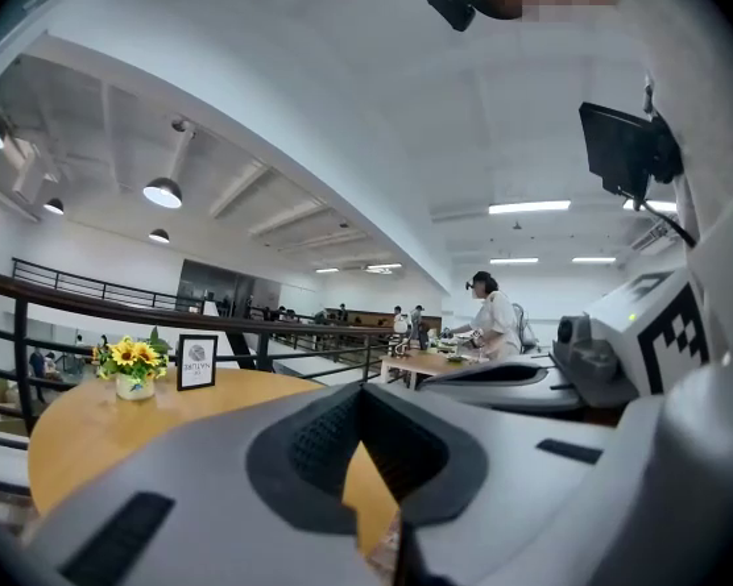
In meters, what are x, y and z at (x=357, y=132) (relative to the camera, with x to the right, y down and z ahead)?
(-0.080, -1.795, 1.852)

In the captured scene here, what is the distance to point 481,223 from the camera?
12.597 feet

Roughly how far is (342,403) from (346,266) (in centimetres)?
608.1

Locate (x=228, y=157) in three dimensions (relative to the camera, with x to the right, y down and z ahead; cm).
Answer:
(-232.6, -232.0, 254.9)

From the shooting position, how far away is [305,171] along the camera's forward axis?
127.8 cm

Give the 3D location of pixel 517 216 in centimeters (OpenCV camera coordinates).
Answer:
(308.8, -154.1, 337.9)

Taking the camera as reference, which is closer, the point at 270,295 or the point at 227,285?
the point at 227,285

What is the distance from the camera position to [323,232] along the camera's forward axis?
5024 millimetres

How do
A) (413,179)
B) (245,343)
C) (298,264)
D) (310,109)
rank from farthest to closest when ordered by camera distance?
(298,264), (245,343), (413,179), (310,109)

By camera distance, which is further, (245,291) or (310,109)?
(245,291)

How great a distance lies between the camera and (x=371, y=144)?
6.756 ft

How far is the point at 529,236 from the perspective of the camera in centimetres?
396.8

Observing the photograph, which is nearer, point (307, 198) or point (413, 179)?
point (413, 179)

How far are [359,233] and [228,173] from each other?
10.332 feet

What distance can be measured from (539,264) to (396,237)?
5117 mm

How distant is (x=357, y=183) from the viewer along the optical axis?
1.814 m

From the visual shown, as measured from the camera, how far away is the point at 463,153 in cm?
241.1

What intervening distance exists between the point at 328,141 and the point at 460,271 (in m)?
5.314

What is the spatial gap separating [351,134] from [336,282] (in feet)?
16.025

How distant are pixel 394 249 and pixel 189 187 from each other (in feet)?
15.088

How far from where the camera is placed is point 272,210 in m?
4.238

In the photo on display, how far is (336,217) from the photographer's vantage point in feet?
13.984

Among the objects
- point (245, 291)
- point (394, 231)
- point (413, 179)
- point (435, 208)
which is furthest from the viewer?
point (245, 291)
